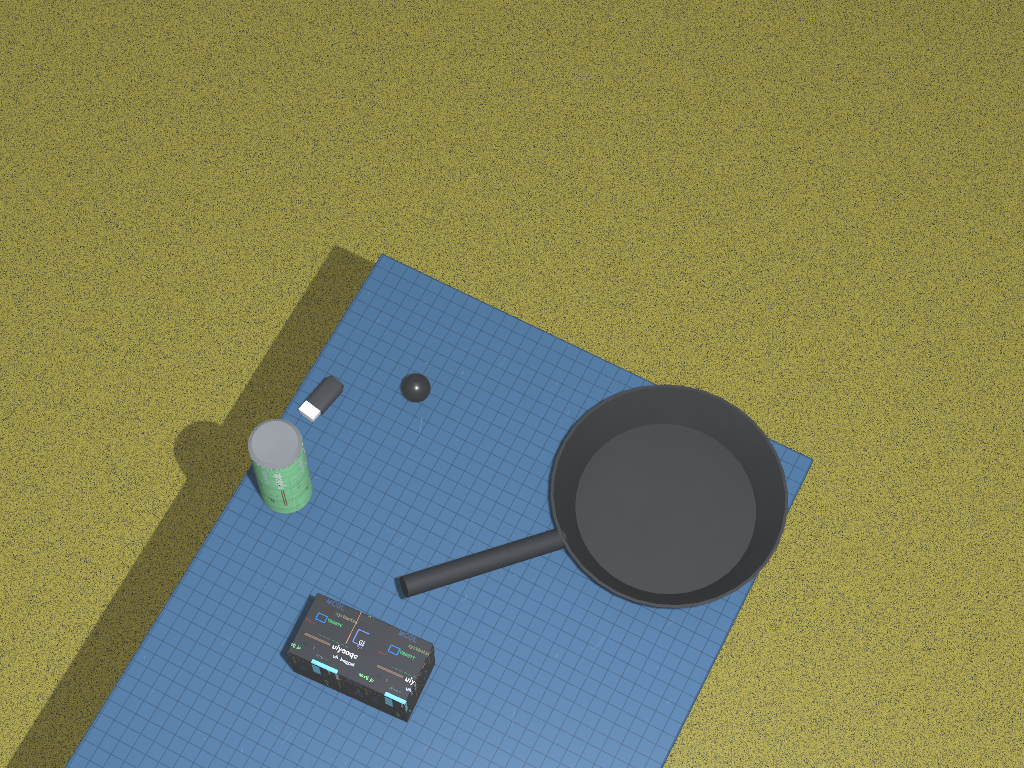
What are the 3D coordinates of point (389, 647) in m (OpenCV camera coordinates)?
(-0.117, 0.253, 1.882)

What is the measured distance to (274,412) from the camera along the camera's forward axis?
9.545ft

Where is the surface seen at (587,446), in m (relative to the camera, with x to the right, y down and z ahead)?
(0.078, 0.065, 2.027)

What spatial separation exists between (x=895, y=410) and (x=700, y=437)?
0.96 m

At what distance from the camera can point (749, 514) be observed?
2.02 metres

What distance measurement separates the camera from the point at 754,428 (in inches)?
79.19

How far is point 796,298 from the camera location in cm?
300.0

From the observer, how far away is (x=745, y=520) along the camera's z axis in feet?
6.60

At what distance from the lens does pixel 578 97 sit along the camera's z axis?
3136mm

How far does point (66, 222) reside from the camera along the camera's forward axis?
3.03 metres

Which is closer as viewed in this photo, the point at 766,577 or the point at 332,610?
the point at 332,610

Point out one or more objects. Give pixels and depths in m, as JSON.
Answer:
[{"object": "can", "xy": [280, 465], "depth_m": 1.890}, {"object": "box", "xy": [362, 657], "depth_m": 1.877}]

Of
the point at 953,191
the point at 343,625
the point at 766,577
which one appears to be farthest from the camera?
the point at 953,191

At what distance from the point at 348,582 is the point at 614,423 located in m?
0.32

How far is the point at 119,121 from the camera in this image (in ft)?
10.18

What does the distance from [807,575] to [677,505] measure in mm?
858

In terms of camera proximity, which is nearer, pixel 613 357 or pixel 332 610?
pixel 332 610

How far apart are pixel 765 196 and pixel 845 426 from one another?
1.314ft
